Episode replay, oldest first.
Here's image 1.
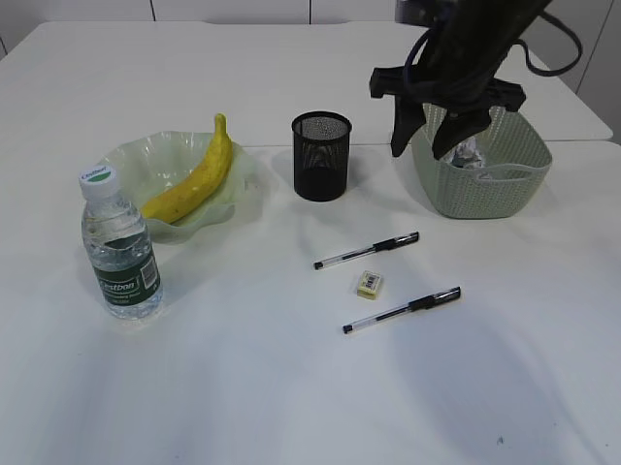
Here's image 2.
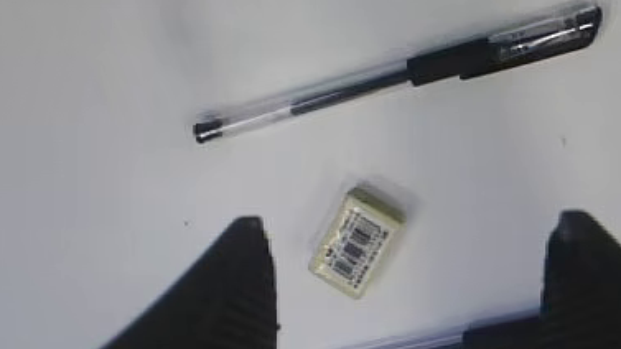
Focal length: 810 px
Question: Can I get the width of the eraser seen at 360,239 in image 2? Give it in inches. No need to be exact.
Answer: Probably around 1 inch.

